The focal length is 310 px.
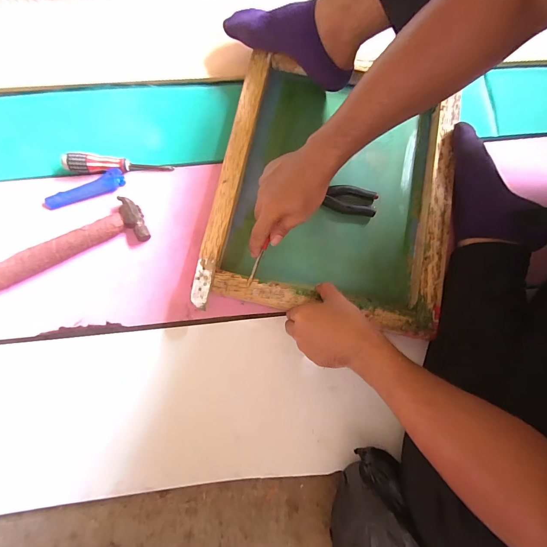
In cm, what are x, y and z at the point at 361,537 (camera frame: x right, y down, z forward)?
(11.4, 34.2, 40.1)

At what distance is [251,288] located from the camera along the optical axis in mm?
472

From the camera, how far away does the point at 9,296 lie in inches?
19.07

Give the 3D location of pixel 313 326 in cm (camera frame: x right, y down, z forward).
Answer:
(5.1, 6.9, 40.4)

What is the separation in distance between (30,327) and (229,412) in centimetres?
33.4

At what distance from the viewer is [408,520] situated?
15.52 inches

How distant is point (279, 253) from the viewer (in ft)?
1.729

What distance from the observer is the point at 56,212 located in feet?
1.707

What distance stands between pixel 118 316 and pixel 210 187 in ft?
0.855

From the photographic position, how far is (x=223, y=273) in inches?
18.79

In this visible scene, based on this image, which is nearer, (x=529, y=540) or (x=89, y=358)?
(x=529, y=540)

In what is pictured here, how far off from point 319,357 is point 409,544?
243 millimetres

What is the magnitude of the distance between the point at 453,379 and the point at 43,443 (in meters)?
0.701

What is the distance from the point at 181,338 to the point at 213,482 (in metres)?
0.216

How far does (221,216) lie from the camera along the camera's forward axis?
49.6 cm

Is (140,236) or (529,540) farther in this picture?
(140,236)

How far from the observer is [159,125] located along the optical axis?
22.78 inches

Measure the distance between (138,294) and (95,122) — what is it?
1.054 feet

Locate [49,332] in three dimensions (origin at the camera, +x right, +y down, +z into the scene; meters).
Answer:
(-0.347, 0.092, 0.477)

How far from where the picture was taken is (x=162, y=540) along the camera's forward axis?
433 millimetres
